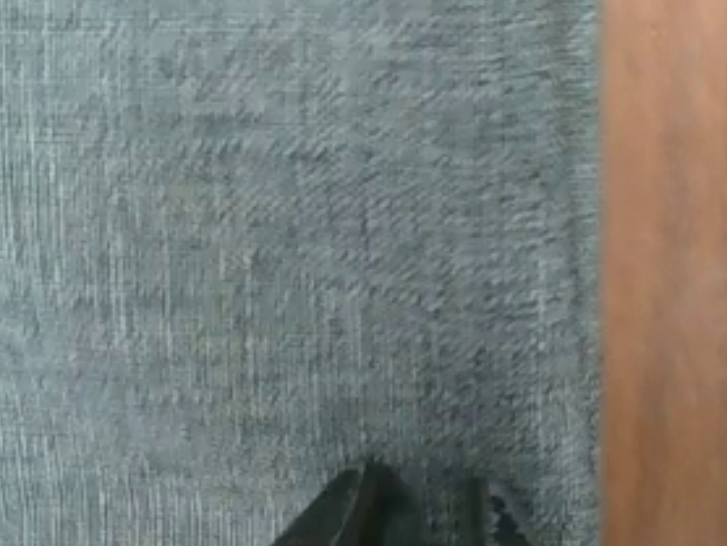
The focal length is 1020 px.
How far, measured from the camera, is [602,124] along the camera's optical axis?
0.457ft

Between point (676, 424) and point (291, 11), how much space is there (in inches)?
3.13

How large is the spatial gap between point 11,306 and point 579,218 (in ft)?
0.27

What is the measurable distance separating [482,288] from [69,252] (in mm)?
59

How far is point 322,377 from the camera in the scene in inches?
5.80

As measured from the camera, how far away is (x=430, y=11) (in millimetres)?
138

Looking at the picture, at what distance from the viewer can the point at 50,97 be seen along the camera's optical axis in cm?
14.8

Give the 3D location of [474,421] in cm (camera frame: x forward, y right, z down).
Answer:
(14.6, 1.6, 2.2)

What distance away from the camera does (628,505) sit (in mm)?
148

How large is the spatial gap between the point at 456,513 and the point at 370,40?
6.8 cm

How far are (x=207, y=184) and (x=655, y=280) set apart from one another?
0.210ft

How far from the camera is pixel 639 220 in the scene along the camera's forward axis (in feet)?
0.46

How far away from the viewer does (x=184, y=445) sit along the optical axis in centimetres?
15.3

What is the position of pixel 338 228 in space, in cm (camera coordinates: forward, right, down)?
(14.3, -0.3, -0.6)

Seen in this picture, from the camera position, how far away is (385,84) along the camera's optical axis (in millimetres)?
140

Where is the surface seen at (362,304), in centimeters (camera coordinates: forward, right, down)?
(14.4, 0.0, 0.5)

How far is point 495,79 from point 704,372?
2.02 inches

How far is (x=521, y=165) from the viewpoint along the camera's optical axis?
139 millimetres
